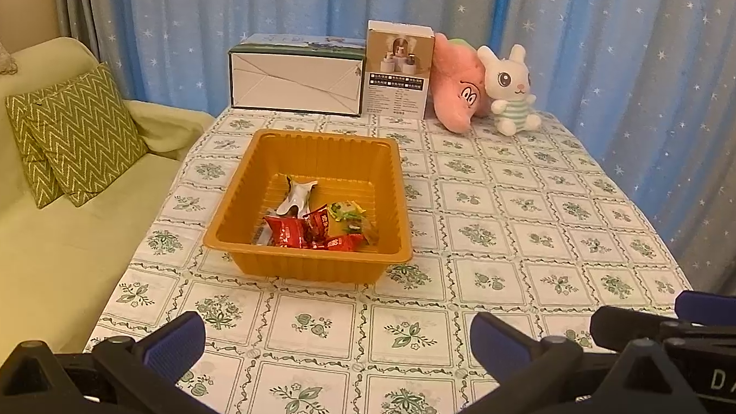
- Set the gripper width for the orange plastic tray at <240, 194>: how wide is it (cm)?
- Roughly 21.5 cm.
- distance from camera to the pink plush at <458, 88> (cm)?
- Roughly 78.0 cm.
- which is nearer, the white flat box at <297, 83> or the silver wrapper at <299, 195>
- The silver wrapper.
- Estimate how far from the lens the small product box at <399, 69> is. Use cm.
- Roughly 76.7 cm.
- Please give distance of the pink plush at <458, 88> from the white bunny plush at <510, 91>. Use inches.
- Roughly 4.3 in.
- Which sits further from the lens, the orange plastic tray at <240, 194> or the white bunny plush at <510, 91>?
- The white bunny plush.
